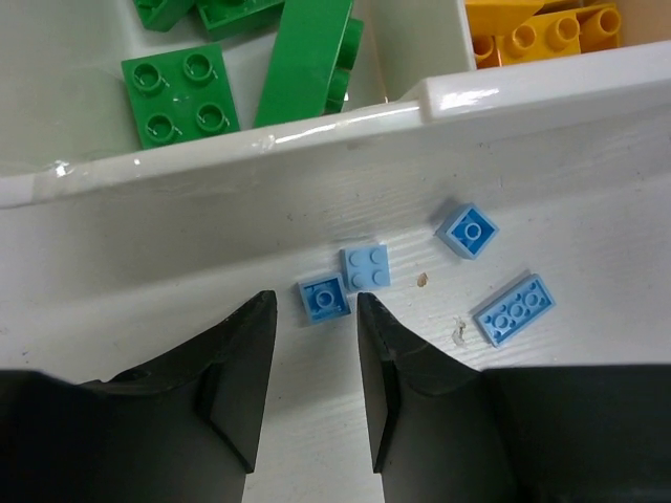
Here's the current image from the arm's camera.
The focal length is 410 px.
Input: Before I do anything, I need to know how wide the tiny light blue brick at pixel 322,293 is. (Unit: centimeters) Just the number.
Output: 1.5
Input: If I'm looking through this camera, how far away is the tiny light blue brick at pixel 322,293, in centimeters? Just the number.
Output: 15.4
